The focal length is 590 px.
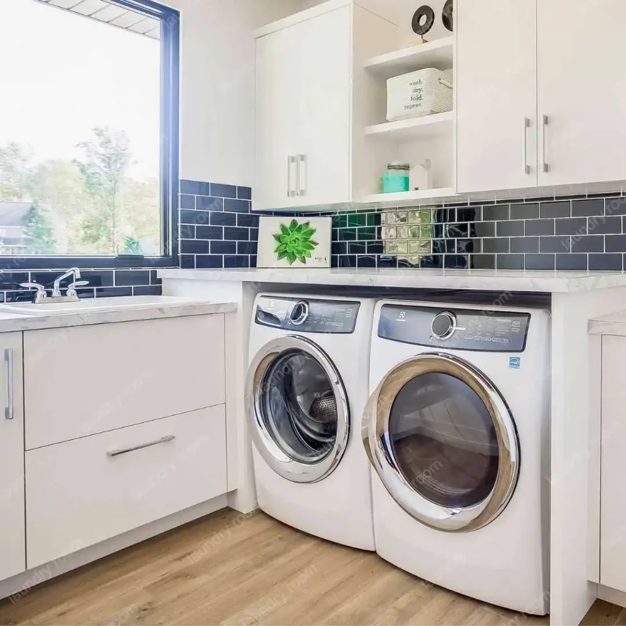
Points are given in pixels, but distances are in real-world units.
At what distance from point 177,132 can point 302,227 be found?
74 cm

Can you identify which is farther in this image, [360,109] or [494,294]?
[360,109]

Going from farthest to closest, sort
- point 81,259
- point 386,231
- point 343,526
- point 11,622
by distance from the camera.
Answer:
point 386,231 > point 81,259 > point 343,526 > point 11,622

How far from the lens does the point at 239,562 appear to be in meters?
2.02

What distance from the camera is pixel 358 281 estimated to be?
1.96 meters

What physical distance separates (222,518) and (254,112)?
6.44 feet

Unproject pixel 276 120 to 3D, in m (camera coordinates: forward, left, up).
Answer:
(2.92, 0.18, 0.95)

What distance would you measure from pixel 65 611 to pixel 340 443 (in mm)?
966

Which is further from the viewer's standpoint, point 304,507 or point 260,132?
point 260,132

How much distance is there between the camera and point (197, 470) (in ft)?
7.31

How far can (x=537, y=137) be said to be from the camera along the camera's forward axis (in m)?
2.08

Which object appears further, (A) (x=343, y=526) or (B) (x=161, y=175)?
(B) (x=161, y=175)

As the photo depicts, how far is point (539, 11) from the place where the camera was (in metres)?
2.04

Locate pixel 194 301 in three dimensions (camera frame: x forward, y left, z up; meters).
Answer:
(2.29, 0.46, 0.04)

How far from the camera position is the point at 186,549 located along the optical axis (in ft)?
6.91

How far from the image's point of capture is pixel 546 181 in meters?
2.07

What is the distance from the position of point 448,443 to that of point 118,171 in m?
1.85

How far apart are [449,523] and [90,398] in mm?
1175

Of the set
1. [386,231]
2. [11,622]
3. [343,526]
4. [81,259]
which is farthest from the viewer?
[386,231]

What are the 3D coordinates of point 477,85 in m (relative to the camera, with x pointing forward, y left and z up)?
(2.22, -0.61, 0.85)

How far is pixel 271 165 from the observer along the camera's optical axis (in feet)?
9.70

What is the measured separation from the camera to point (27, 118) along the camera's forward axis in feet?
7.71

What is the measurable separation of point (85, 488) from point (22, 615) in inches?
15.0
